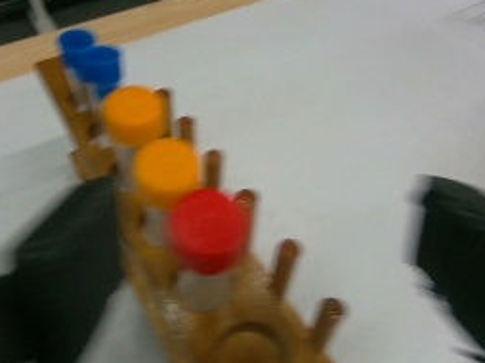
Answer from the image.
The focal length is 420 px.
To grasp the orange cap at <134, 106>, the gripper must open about 2.1 centimeters.
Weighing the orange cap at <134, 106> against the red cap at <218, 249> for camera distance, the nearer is the red cap.
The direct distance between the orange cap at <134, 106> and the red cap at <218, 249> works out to 6.2 centimeters.
